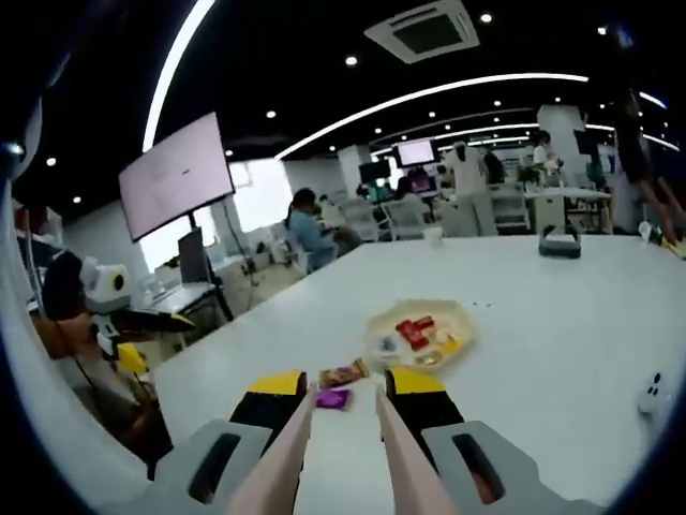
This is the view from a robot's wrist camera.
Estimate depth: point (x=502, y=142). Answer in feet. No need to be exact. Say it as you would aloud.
fourteen feet

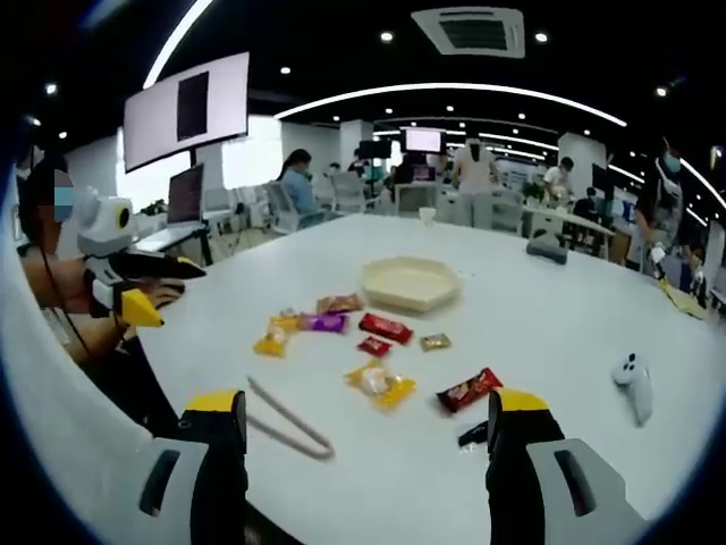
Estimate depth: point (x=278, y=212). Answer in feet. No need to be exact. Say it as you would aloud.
seven feet

